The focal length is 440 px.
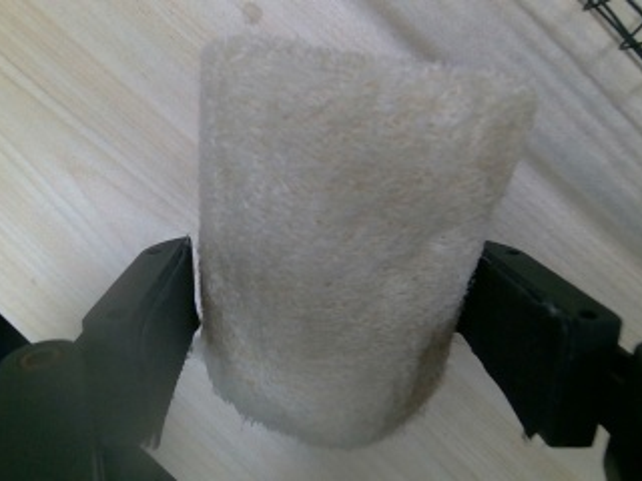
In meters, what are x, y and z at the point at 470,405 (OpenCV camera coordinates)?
(0.048, 0.053, 0.143)

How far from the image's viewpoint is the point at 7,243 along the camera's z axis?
16.0 centimetres

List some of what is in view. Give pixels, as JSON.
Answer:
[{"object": "pale fuzzy roll", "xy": [344, 231]}]

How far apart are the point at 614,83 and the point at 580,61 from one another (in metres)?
0.01

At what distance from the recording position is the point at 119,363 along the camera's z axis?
0.204ft

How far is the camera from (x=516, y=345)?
0.08 m

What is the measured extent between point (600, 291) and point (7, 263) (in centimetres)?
20.5

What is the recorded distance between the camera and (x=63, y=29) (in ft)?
0.46

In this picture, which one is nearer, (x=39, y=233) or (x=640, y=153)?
(x=640, y=153)

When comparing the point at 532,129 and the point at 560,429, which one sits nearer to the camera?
the point at 560,429

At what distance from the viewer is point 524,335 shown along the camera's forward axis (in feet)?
0.26

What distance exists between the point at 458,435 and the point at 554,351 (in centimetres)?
8.8

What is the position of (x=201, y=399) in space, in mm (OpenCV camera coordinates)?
(-45, 60, 160)

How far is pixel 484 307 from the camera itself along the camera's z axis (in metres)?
0.09

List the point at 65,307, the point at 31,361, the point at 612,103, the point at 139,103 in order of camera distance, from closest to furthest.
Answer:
the point at 31,361, the point at 612,103, the point at 139,103, the point at 65,307

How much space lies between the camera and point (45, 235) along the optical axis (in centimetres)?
15.7

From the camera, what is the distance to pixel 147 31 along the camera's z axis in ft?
0.44

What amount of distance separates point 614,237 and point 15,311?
210mm
